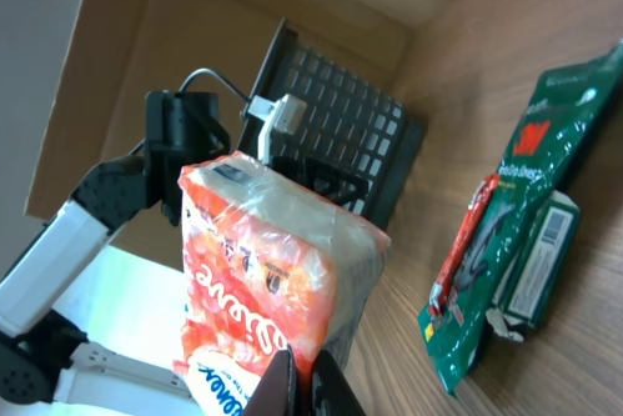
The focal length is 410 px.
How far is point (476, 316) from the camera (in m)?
0.316
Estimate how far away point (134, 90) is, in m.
1.003
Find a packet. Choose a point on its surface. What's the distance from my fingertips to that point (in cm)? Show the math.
Where the fingertips would meet: at (303, 369), depth ≈ 9.5 cm
Packet: at (576, 88), depth ≈ 31.3 cm
Forward = object depth − fingertip depth = 31.3 − 9.5 = 21.8 cm
Right of the fingertips ≈ 21.2 cm
Down from the fingertips ≈ -13.8 cm
Distance = √(forward² + right² + down²) = √(21.8² + 21.2² + (-13.8)²) = 33.4 cm
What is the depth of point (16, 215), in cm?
253.3
